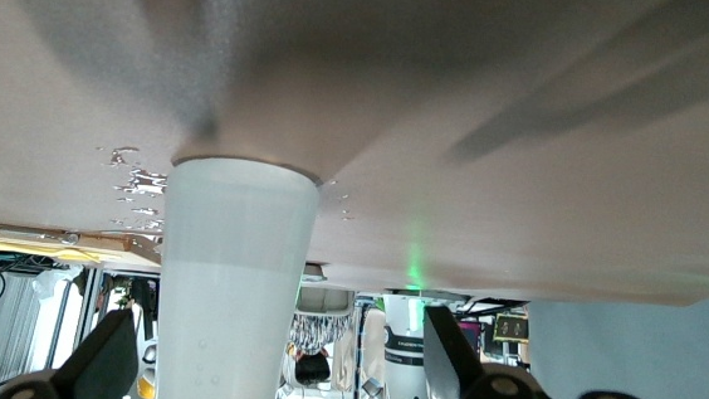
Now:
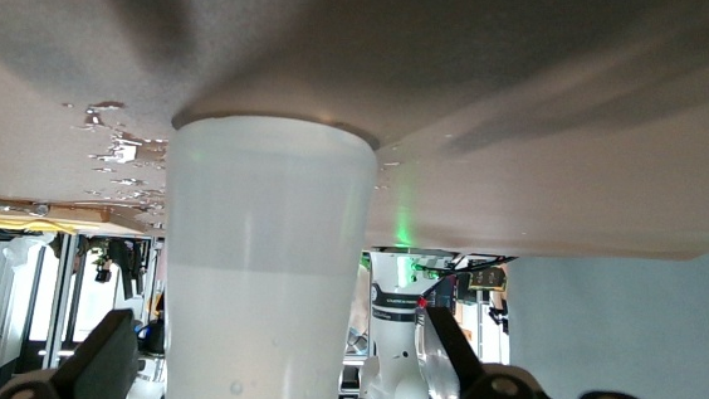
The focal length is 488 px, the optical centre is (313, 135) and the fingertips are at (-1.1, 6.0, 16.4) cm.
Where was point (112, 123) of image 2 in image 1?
[131, 162]
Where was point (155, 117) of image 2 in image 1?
[160, 157]
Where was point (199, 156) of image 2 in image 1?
[187, 187]
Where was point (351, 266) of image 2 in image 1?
[293, 280]
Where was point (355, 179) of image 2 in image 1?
[298, 205]
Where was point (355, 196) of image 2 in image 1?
[297, 220]
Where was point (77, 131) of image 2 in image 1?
[105, 167]
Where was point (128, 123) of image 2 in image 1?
[142, 162]
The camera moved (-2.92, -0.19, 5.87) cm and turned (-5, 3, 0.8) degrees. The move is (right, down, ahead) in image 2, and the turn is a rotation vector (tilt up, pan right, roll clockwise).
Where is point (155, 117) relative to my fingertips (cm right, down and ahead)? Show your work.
Same point in image 1: (160, 157)
Lens distortion: small
Corrected for the turn = (160, 157) rotated by (5, -3, -0.8) degrees = (132, 117)
Shift in x = 132 − 155 = -23 px
Pixels from centre = 132 − 313 = -181 px
Depth = (focal length × move right − pixels from centre × move ahead) / shift = (488 × (-2.92) − (-181) × 5.87) / (-23) = (-1424.96 − (-1062.47)) / (-23) = -362.49 / (-23) = 15.8 cm
Right of the camera = (x − centre x) × depth / focal length = (155 − 313) × 15.8 / 488 = -5.1 cm
Down from the camera = (y − centre y) × depth / focal length = (117 − 135) × 15.8 / 488 = -0.6 cm
Offset = (right, down, depth) − fingertips = (-5.1, -0.6, 15.8) − (-1.1, 6.0, 16.4) = (-4.0, -6.6, -0.6) cm
Between the fingers? no
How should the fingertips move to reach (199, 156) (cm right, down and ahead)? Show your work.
Same point in image 1: (187, 187)
Lens distortion: small
Corrected for the turn = (187, 187) rotated by (5, -3, -0.8) degrees = (161, 147)
Shift in x = 161 − 199 = -38 px
Pixels from centre = 161 − 313 = -152 px
Depth = (focal length × move right − pixels from centre × move ahead) / shift = (488 × (-2.92) − (-152) × 5.87) / (-38) = (-1424.96 − (-892.24)) / (-38) = -532.72 / (-38) = 14.0 cm
Right of the camera = (x − centre x) × depth / focal length = (199 − 313) × 14.0 / 488 = -3.3 cm
Down from the camera = (y − centre y) × depth / focal length = (156 − 135) × 14.0 / 488 = 0.6 cm
Offset = (right, down, depth) − fingertips = (-3.3, 0.6, 14.0) − (-1.1, 6.0, 16.4) = (-2.2, -5.4, -2.4) cm
Between the fingers? no
